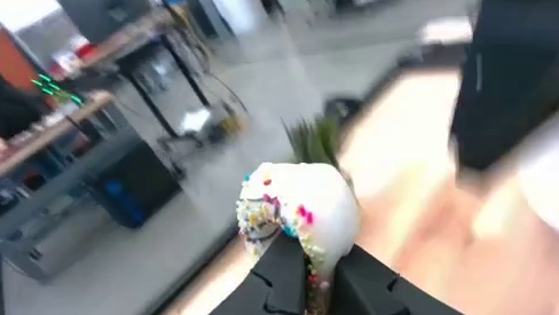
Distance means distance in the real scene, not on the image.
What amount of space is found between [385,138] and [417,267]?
0.942ft

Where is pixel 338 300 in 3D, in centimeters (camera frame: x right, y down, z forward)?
(1.3, 3.2, 8.0)

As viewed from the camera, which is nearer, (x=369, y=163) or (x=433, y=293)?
(x=433, y=293)

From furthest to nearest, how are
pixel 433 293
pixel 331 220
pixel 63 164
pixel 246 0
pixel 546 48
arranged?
pixel 246 0, pixel 63 164, pixel 433 293, pixel 546 48, pixel 331 220

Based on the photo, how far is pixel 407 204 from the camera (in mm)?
463

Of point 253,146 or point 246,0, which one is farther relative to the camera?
point 246,0

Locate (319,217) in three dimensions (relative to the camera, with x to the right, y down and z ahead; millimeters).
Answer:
(9, 14, 88)

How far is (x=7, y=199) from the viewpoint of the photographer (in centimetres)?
254.6

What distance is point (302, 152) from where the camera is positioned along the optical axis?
0.473 m

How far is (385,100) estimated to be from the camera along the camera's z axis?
2.440 ft

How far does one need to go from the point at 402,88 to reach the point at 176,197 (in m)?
2.394

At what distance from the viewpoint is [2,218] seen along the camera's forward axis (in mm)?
2545

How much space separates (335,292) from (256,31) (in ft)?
17.681

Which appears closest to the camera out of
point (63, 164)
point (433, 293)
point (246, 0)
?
point (433, 293)

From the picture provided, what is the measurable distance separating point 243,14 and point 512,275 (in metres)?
5.152

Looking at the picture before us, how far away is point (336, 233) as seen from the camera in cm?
8.7

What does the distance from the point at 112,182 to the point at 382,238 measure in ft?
8.230

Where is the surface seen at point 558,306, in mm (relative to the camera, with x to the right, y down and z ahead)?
(223, 119, 284)

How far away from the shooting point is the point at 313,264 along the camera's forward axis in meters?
0.086

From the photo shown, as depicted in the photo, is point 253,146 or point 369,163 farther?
point 253,146

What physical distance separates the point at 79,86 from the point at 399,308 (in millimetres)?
3276

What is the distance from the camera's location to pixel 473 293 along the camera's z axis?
32.5cm

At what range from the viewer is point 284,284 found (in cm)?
6.9
